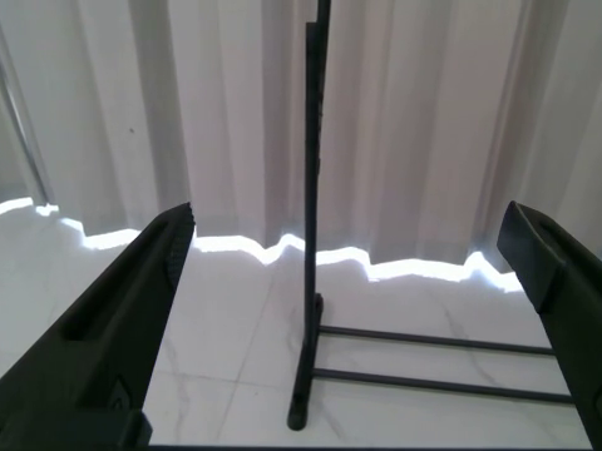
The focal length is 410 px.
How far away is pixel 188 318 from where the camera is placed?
42.52 inches

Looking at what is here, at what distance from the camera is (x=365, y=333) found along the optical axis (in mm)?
1048

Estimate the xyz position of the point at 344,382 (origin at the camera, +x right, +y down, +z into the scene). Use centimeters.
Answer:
(9.9, 35.8, 92.4)

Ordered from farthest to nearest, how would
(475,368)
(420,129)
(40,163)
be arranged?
1. (40,163)
2. (420,129)
3. (475,368)

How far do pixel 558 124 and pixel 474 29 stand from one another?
34.0cm

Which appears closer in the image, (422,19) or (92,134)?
(422,19)

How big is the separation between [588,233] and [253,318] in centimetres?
99.5

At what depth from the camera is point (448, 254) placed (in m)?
1.291

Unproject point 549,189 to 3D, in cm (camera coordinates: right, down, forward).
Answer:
(71.2, -10.2, 114.1)

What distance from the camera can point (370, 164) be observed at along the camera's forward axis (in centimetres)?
121.9

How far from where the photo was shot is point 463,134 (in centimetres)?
111.6

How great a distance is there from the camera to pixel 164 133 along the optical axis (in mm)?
1304

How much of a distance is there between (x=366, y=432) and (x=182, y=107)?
985 mm

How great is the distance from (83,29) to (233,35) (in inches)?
18.07

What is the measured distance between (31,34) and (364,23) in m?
0.947

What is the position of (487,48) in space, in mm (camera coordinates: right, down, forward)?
(466, -443, 1003)

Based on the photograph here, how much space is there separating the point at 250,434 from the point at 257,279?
0.479m

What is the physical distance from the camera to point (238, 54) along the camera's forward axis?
1.078 meters

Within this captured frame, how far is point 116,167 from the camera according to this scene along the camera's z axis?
4.489 feet

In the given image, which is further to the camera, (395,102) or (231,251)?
(231,251)

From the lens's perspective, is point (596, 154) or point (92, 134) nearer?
point (596, 154)

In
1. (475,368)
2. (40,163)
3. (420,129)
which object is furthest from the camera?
(40,163)

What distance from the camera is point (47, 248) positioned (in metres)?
1.301
